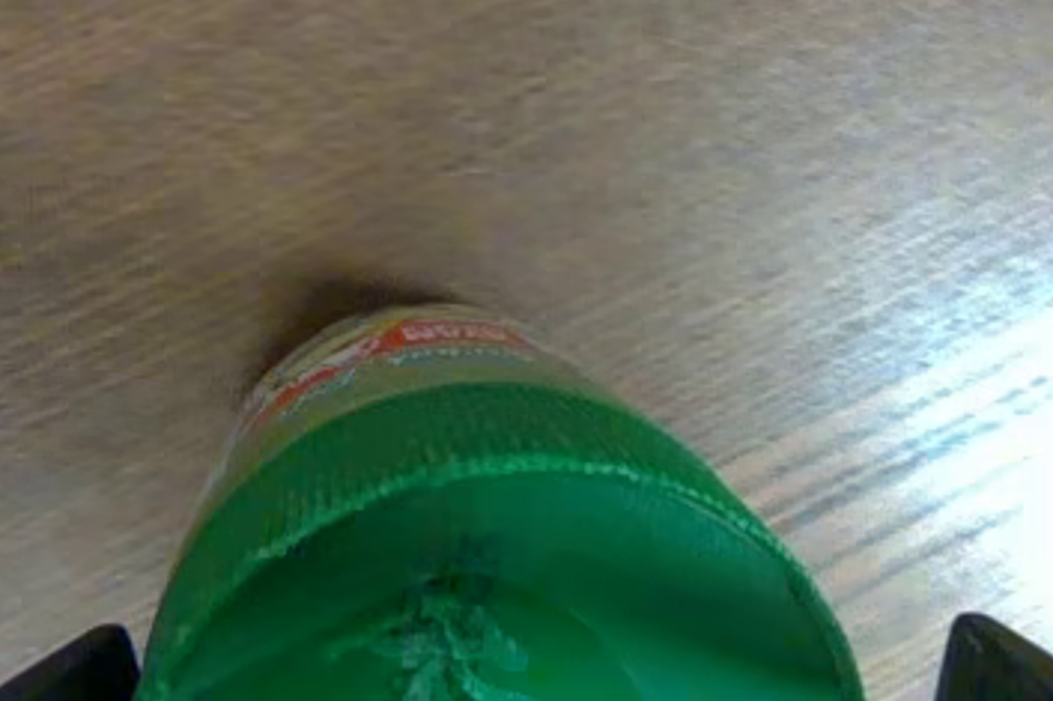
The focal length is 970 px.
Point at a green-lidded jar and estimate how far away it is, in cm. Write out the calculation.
Position in the image: (496, 663)
Edge pixels: (168, 586), (812, 586)
Size in the image = 812 - 168 = 644 px
Physical size ~ 5.5 cm
Distance = focal length * physical size / size in the image = 970 * 5.5 / 644 = 8.3 cm
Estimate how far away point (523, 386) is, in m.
0.099
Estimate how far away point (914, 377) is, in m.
0.179
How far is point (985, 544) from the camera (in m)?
0.188
